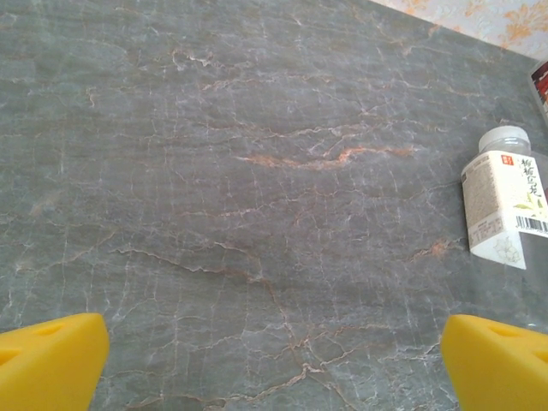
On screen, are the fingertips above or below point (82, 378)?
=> Above
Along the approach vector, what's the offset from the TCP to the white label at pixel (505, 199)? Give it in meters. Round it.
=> 0.17m
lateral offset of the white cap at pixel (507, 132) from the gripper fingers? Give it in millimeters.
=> Right by 214mm
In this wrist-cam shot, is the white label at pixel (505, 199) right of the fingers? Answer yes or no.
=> Yes
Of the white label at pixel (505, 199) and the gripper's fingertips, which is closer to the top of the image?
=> The white label at pixel (505, 199)
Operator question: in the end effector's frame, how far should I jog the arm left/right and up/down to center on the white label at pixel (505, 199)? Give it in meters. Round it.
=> Right by 0.18m, then down by 0.04m
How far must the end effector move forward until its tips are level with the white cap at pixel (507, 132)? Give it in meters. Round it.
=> 0.24m
